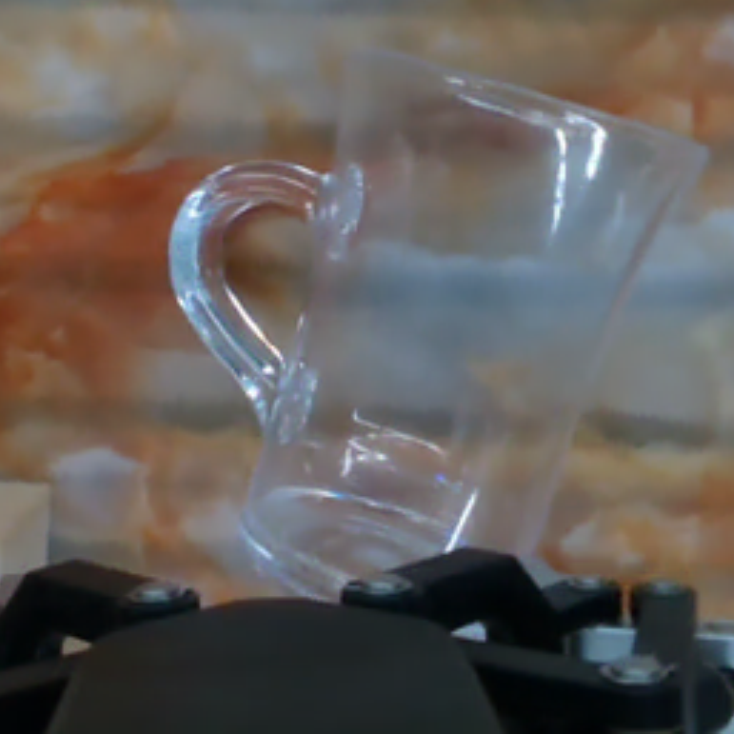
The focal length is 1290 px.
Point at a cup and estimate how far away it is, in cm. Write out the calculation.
Location: (486, 207)
Endpoints: (270, 578), (488, 82)
Size in pixels = √((488 − 270)² + (578 − 82)²) = 542 px
True size ≈ 15.4 cm
Depth = focal length × true size / size in pixels = 1290 × 15.4 / 542 = 36.7 cm
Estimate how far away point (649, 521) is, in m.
0.36
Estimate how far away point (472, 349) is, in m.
0.36
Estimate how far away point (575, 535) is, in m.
0.36
